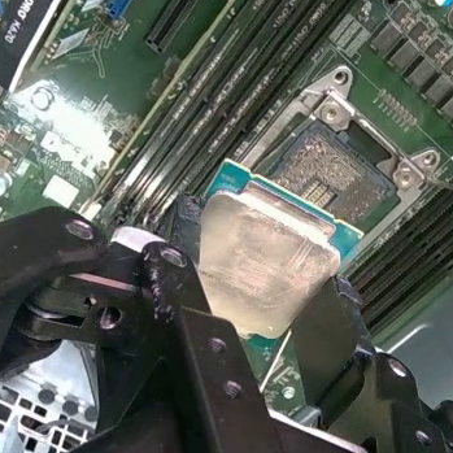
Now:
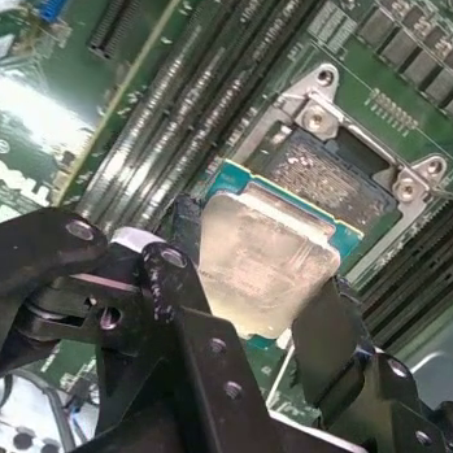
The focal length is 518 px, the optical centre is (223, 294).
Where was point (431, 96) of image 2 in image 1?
[429, 98]
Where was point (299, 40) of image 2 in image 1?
[321, 45]
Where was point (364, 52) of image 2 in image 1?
[375, 58]
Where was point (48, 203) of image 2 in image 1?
[94, 174]
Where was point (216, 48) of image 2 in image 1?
[251, 48]
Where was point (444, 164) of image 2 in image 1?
[438, 157]
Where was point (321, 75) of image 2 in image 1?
[337, 76]
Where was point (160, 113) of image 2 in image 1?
[199, 101]
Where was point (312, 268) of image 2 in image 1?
moved
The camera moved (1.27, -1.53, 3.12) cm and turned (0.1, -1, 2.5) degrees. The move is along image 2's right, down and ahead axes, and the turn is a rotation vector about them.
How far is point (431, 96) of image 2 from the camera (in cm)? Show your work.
In image 1: (429, 98)
Lens distortion: small
With the camera's turn undone = (429, 98) rotated by (-0.1, 1, -2.5) degrees = (431, 89)
Parallax in y = 89 - 96 = -7 px, too small to triangulate
Depth by eye ≈ 17.9 cm
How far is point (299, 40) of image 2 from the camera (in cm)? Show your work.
In image 1: (321, 45)
Lens distortion: small
With the camera's turn undone = (321, 45) rotated by (-0.1, 1, -2.5) degrees = (319, 41)
Parallax in x = 319 - 299 = 20 px
Pixels from centre = 319 - 223 = 96 px
Depth = (focal length · move right - pixels from centre · move ahead) / parallax = (518 · 1.27 - 96 · 3.12) / 20 = (657.86 - 299.52) / 20 = 358.34 / 20 = 17.9 cm
